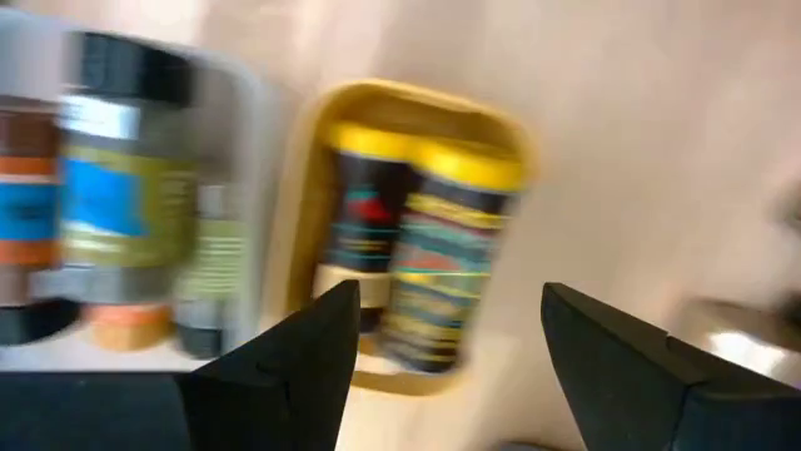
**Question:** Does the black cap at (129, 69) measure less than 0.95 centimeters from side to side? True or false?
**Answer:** False

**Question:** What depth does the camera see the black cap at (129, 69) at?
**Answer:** 148 millimeters

